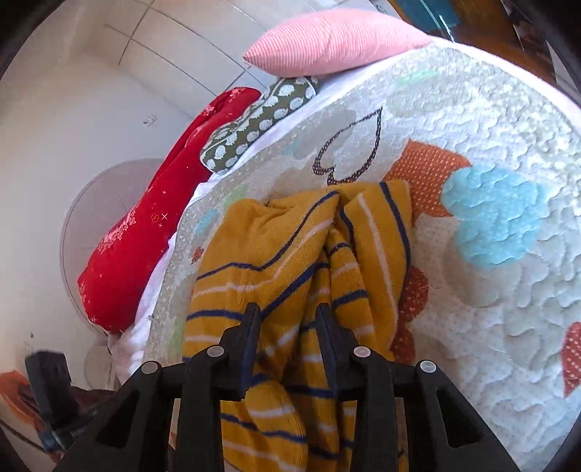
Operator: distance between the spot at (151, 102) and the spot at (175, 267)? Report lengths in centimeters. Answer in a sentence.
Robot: The distance is about 221.2 cm.
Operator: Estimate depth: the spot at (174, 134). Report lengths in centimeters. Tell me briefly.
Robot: Roughly 181.6 cm from the viewpoint.
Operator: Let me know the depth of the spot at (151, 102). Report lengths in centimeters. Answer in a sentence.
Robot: I'd estimate 162.2 cm.
